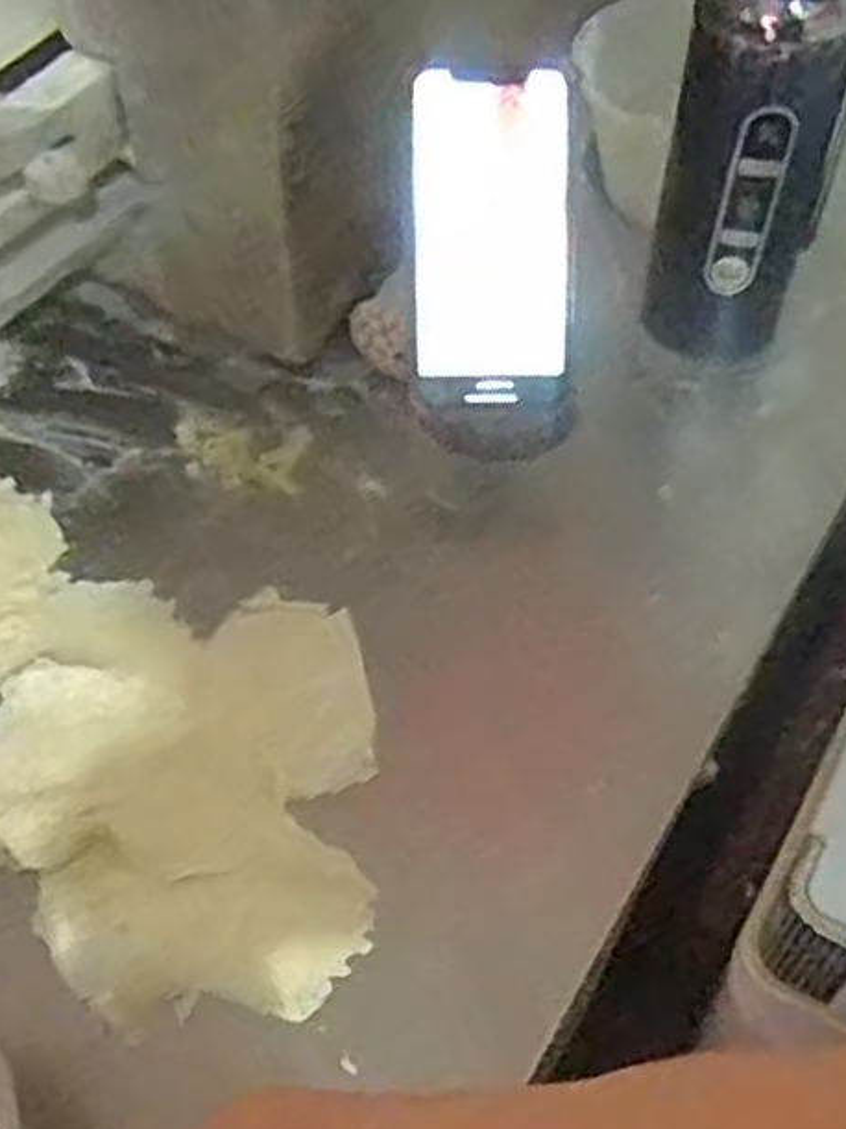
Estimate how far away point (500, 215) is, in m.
0.547
